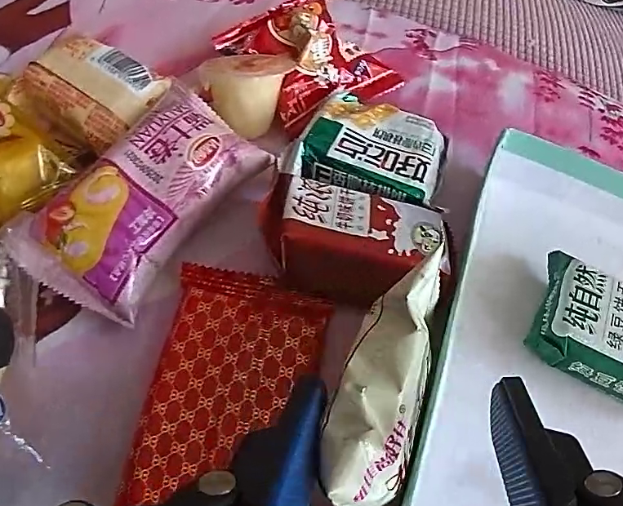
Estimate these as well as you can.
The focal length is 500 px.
1. How do point [56, 358] and the cream packet at pixel [384, 387] compare, which is closer to the camera?
[A] point [56, 358]
[B] the cream packet at pixel [384, 387]
B
2. Camera distance of point [273, 90]?
[A] 133 mm
[B] 233 mm
B
3. is the red patterned packet at pixel [224, 382] nearer to camera compared to point [605, 268]
[A] Yes
[B] No
A
4. Can you tell how far point [291, 419] is from the camera?
[A] 217 mm
[B] 101 mm
B
